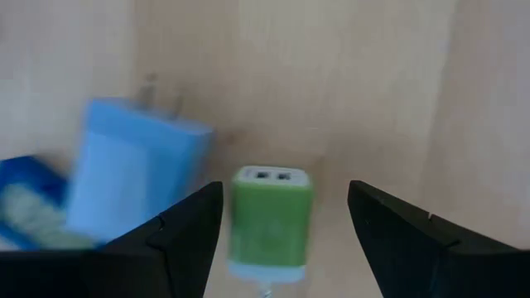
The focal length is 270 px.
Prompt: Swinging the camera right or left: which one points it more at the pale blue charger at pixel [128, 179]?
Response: left

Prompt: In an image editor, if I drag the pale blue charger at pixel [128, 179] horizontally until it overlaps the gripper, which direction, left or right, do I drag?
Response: right

